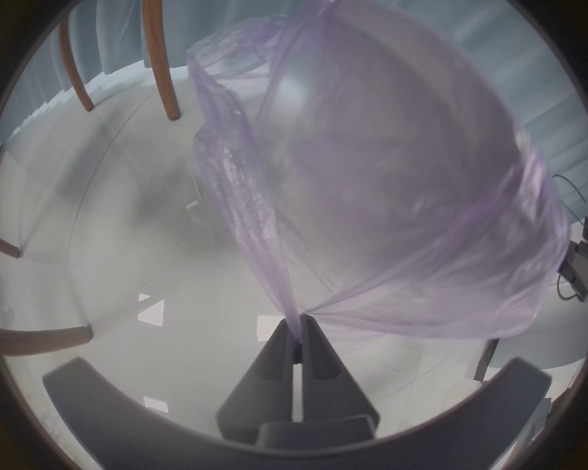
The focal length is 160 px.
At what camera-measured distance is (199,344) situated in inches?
6.77

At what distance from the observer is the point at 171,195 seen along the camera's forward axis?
0.201 m

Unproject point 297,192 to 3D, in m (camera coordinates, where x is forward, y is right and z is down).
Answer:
(0.209, 0.005, -0.057)

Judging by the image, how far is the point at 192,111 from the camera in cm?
23.6

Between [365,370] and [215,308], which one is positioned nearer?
[215,308]

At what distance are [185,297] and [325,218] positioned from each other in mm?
221

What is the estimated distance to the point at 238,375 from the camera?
0.174m

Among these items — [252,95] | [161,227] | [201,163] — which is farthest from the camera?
[252,95]

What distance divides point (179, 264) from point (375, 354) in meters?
0.368

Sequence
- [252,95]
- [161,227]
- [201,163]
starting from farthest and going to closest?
[252,95]
[201,163]
[161,227]

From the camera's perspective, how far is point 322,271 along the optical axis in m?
0.217

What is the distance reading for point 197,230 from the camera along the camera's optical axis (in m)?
0.205

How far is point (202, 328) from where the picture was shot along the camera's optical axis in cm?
17.9

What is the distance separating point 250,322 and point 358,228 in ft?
0.651

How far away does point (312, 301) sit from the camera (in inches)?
8.49

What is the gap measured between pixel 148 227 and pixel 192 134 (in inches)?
7.06

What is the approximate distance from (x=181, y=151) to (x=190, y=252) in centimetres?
17.5

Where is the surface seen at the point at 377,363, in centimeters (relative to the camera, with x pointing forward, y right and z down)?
(23.7, 16.5, 25.2)

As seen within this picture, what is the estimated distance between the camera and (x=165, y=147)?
209 millimetres

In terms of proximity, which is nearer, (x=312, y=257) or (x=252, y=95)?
(x=312, y=257)

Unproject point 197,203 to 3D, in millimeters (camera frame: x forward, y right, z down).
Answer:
(211, -143, -48)

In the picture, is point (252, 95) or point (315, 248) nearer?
point (315, 248)
